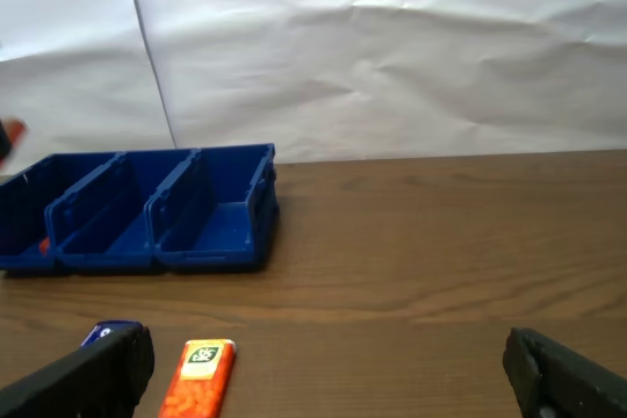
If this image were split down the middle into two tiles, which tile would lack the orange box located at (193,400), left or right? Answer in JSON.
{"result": "right"}

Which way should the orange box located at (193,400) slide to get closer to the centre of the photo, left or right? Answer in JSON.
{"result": "right"}

